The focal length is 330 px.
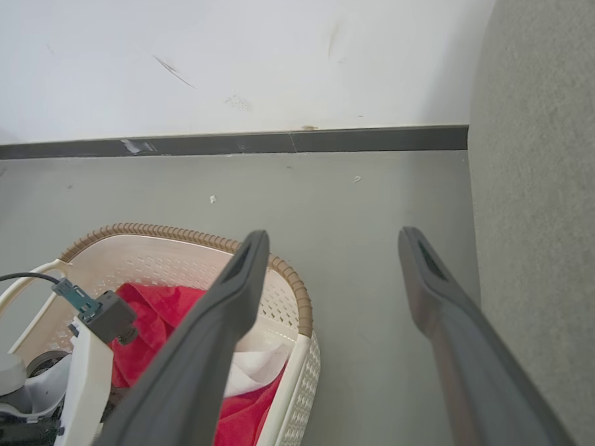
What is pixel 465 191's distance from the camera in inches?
17.47

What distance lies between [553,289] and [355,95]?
38.9 cm

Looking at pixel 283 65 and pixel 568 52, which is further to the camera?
pixel 283 65

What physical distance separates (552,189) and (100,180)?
0.745 m

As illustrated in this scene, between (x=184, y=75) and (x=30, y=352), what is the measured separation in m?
0.400

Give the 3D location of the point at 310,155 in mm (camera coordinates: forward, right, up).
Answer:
(563, 23, 114)

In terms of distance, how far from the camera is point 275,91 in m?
0.486

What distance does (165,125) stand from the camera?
60.9 cm

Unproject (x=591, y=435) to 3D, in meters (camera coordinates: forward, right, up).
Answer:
(0.093, 0.090, -0.065)

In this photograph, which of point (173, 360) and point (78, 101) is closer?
point (173, 360)

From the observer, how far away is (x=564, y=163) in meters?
0.128

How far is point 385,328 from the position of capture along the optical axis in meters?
0.371

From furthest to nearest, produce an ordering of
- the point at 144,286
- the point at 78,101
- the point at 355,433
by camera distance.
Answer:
1. the point at 78,101
2. the point at 144,286
3. the point at 355,433

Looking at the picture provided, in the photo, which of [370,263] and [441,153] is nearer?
[370,263]

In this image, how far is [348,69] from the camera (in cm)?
42.8

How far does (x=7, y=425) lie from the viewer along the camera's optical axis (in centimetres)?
21.4

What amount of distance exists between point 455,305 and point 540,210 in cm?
10.2

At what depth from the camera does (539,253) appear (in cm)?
14.0

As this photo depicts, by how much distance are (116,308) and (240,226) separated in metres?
0.258

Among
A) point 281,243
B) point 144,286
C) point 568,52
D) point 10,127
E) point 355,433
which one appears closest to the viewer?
point 568,52

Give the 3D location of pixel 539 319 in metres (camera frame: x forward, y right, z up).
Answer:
(0.135, 0.104, -0.042)

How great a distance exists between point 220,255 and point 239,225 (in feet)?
0.669

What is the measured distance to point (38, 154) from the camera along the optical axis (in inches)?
31.32
